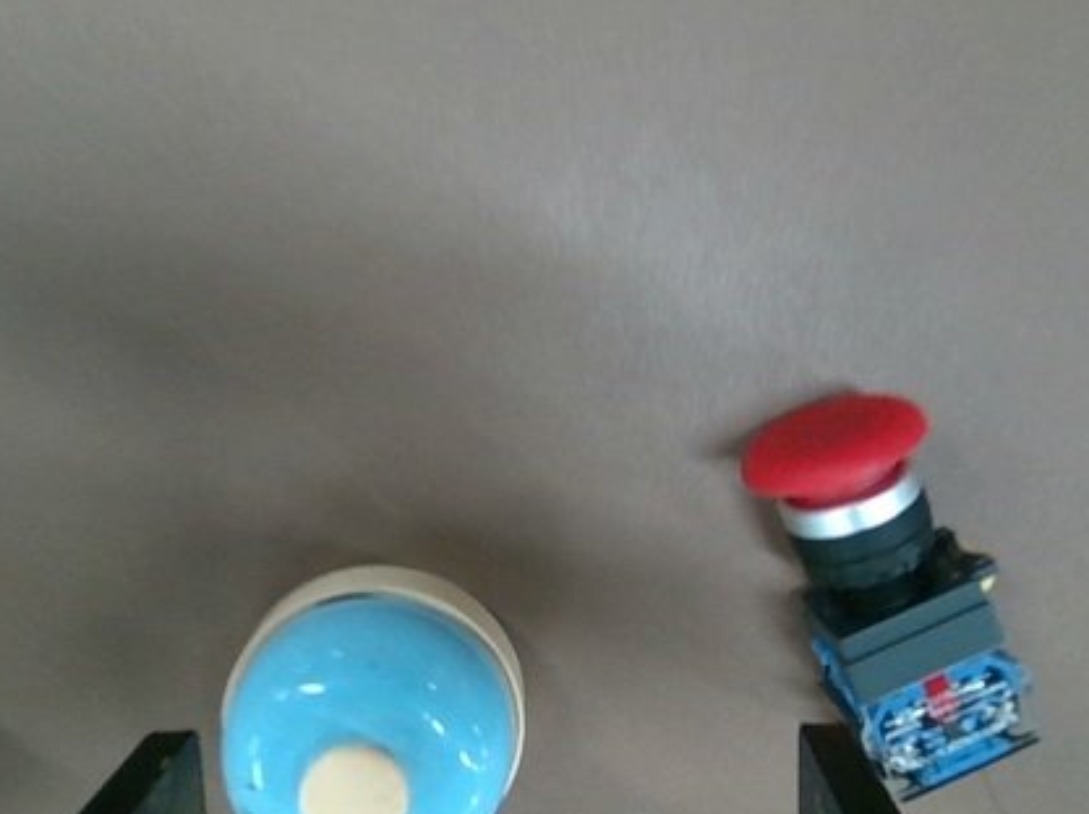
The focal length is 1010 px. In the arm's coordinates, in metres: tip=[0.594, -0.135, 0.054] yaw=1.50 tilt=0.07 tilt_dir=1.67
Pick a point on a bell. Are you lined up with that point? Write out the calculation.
Bell: at (372, 729)
Where the gripper would land: (498, 643)
Gap right in the picture ≈ -0.024 m
Gap up in the picture ≈ -0.008 m
Picture right, in the arm's axes = (cos(yaw), sin(yaw)) = (cos(1.50), sin(1.50)) = (0.071, 0.997)
Picture up, in the arm's axes = (-sin(yaw), cos(yaw)) = (-0.997, 0.071)
Move = gap right × picture right + gap up × picture up = -0.024 × (0.071, 0.997) + (-0.008) × (-0.997, 0.071) = (0.006, -0.024) m
Goal = tip + move = (0.594, -0.135) + (0.006, -0.024) = (0.600, -0.159) m
Length of the move = √(0.006² + (-0.024)²) = 0.025 m
Lined up (within 0.02 m)? 0.025 ≥ 0.02, so no
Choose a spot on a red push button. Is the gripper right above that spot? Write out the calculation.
Red push button: at (876, 583)
Where the gripper would land: (498, 643)
Gap right in the picture ≈ 0.074 m
Gap up in the picture ≈ 0.014 m
Picture right, in the arm's axes = (cos(yaw), sin(yaw)) = (cos(1.50), sin(1.50)) = (0.071, 0.997)
Picture up, in the arm's axes = (-sin(yaw), cos(yaw)) = (-0.997, 0.071)
Move = gap right × picture right + gap up × picture up = 0.074 × (0.071, 0.997) + 0.014 × (-0.997, 0.071) = (-0.009, 0.075) m
Goal = tip + move = (0.594, -0.135) + (-0.009, 0.075) = (0.585, -0.060) m
Length of the move = √((-0.009)² + 0.075²) = 0.076 m
Lined up (within 0.02 m)? 0.076 ≥ 0.02, so no
